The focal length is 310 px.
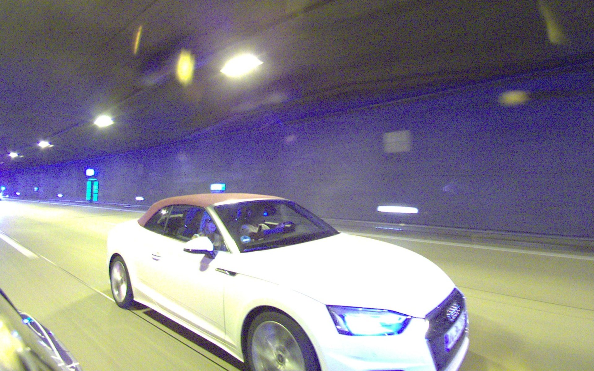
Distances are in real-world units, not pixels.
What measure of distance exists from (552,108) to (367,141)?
5.13 m

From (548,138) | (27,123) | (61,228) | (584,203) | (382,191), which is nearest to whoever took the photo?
(584,203)

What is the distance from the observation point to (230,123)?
54.5 feet

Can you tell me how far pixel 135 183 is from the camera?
23944 mm

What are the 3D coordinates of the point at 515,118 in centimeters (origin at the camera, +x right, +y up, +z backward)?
(604, 173, -834)

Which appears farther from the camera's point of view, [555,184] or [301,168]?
[301,168]

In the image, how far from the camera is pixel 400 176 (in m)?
10.4

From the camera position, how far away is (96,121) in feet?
52.6

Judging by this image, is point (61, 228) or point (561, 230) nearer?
point (561, 230)

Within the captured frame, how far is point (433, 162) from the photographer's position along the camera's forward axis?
9.71m

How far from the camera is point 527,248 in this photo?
7068mm

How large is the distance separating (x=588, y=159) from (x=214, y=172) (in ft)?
49.7

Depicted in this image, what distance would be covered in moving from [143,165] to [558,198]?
2362cm

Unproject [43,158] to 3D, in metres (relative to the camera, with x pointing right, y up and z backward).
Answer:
(-26.94, 2.75, -33.40)

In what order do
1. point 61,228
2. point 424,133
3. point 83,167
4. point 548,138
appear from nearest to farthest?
point 548,138, point 424,133, point 61,228, point 83,167

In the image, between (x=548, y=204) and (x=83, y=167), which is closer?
(x=548, y=204)

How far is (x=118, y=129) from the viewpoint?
17.9 m

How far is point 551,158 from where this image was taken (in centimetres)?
779

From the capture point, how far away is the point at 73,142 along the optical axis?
22611 millimetres

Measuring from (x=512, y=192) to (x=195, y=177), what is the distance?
15.6 meters

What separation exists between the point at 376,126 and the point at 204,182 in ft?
35.7

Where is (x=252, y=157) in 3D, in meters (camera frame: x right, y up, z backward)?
(-1.95, 1.31, -15.26)

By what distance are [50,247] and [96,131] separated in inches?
504
